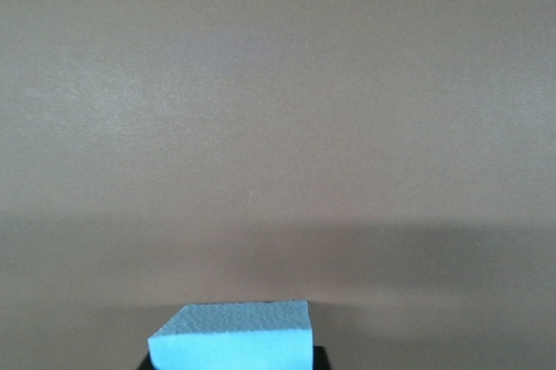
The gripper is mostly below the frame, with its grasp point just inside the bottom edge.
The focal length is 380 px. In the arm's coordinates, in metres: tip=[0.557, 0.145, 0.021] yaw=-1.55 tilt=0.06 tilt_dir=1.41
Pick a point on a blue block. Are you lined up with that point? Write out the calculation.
Blue block: pixel (232, 362)
Going straight down, the gripper lands at: (241, 364)
Error right in the image: about 0.000 m
Error up in the image: about 0.015 m
Image right, in the arm's axes = (cos(yaw), sin(yaw)) = (cos(-1.55), sin(-1.55)) = (0.021, -1.000)
Image up, in the arm's axes = (-sin(yaw), cos(yaw)) = (1.000, 0.021)
Move = error right * image right + error up * image up = 0.000 * (0.021, -1.000) + 0.015 * (1.000, 0.021) = (0.015, 0.000) m
New position = tip + move = (0.557, 0.145) + (0.015, 0.000) = (0.572, 0.145) m
Length of the move = sqrt(0.015^2 + 0.000^2) = 0.015 m
Lined up (within 0.02 m)? 0.015 < 0.02, so yes
